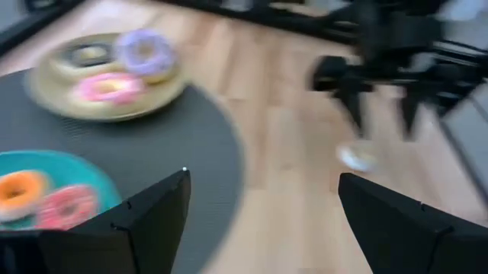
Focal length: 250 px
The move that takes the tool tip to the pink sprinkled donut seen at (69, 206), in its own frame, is 17 cm to the left, 8 cm down and 9 cm forward.
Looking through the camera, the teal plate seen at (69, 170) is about 25 cm away.
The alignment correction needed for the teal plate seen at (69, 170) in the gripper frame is 19 cm to the left and 6 cm down.
